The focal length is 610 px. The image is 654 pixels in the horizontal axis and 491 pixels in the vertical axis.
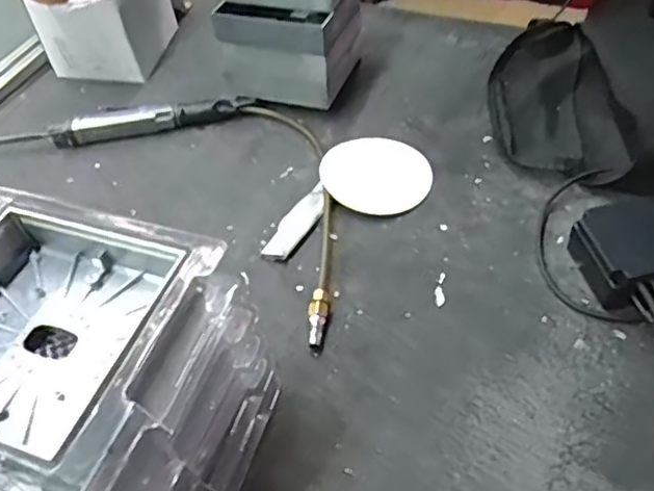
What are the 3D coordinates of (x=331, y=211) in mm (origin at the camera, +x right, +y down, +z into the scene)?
(4, -35, 632)

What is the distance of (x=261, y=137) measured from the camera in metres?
0.734

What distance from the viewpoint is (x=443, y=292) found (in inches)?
22.18

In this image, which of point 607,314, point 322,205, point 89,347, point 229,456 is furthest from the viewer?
point 322,205

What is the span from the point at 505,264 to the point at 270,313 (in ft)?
0.751

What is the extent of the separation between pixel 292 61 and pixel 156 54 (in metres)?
0.257

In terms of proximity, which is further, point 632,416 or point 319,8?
point 319,8

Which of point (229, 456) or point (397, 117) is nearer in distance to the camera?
point (229, 456)

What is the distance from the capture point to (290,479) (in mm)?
469

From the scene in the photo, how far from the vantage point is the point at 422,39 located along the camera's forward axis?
2.903 ft

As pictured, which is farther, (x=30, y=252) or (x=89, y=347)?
(x=30, y=252)

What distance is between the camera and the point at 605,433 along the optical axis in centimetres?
47.0

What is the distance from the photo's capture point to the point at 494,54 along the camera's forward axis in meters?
0.820

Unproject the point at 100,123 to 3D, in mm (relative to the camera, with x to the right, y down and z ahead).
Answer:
(-272, -147, 738)

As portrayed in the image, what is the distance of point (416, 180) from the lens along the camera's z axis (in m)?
0.659

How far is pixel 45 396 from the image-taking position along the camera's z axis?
13.82 inches

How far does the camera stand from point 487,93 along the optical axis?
74.6cm

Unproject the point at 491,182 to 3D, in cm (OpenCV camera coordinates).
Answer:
(17.8, -6.8, 65.7)

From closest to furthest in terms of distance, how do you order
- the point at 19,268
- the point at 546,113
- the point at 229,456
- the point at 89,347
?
the point at 89,347, the point at 19,268, the point at 229,456, the point at 546,113

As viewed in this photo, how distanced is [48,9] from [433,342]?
599mm

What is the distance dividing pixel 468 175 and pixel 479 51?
0.253 m

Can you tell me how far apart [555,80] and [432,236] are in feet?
0.930

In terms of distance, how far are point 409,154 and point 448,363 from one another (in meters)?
0.263
